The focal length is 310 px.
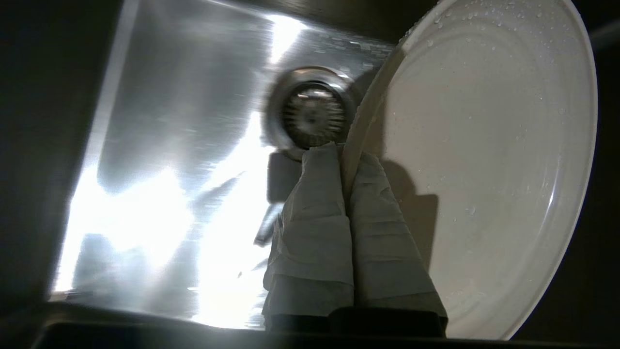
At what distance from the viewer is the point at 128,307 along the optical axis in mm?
364

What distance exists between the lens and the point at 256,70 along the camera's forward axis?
36.1cm

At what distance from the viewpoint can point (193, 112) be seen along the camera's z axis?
35.6 cm

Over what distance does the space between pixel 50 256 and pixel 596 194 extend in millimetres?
549

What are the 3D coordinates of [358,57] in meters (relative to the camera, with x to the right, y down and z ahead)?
(0.057, -0.142, 0.376)

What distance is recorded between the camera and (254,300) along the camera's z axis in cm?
38.2

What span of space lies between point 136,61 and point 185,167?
0.425 ft

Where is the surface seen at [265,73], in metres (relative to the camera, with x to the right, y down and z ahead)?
(-0.053, -0.119, 0.363)

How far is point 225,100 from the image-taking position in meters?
0.360

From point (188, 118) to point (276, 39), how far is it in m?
0.137

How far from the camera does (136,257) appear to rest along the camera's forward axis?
0.360 m

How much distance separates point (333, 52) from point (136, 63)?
0.223 m

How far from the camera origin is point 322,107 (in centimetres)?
37.6

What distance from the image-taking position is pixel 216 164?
0.364 metres
